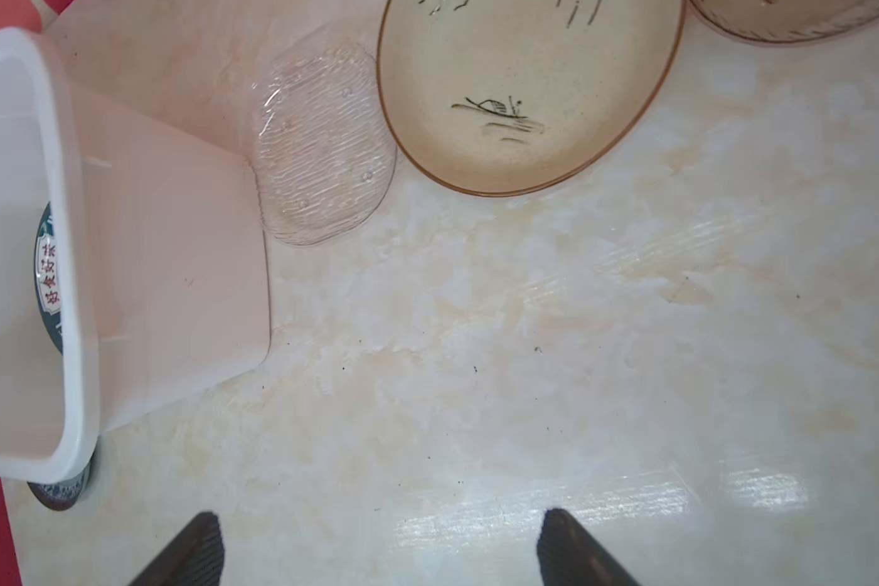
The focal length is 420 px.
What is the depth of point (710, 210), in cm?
24.3
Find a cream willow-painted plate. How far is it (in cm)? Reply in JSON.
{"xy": [533, 26], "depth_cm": 27.7}
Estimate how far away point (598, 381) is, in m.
0.272
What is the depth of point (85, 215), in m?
0.224
